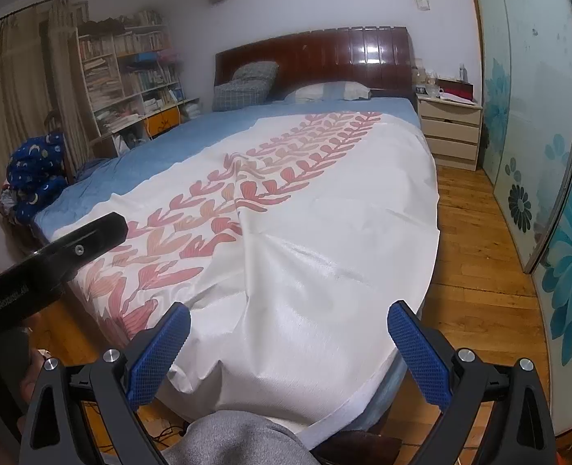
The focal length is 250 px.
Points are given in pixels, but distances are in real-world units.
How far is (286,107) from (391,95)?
0.836 m

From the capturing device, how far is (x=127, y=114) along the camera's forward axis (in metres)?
1.910

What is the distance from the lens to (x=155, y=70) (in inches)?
80.90

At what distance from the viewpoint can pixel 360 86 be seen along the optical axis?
4.954 feet

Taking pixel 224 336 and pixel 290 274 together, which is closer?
pixel 224 336

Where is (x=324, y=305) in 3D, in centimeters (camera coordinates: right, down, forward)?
(3.7, 7.0, 23.3)

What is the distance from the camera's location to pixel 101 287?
284 millimetres

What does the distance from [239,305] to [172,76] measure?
307.7 cm

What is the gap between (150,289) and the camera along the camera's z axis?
10.12 inches

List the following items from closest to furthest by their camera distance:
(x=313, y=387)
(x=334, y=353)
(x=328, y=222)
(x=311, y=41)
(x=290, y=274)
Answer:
(x=313, y=387)
(x=334, y=353)
(x=290, y=274)
(x=328, y=222)
(x=311, y=41)

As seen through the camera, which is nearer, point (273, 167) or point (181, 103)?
point (273, 167)

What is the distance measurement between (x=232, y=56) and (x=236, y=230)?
2.449 metres

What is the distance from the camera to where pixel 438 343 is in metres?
0.077

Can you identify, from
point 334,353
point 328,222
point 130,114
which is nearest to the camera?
point 334,353

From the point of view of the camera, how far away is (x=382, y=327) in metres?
0.209

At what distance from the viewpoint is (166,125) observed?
209.9 cm

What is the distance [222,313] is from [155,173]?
2.700 ft

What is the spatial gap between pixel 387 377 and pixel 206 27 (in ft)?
10.094

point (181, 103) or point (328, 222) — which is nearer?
point (328, 222)

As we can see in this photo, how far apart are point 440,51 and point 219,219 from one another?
2.152 meters

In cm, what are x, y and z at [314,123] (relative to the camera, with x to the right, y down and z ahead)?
(12.2, -46.4, 99.6)

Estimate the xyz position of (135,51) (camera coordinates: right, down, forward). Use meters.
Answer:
(-1.572, -1.896, 1.746)

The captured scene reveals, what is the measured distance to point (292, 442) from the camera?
129mm
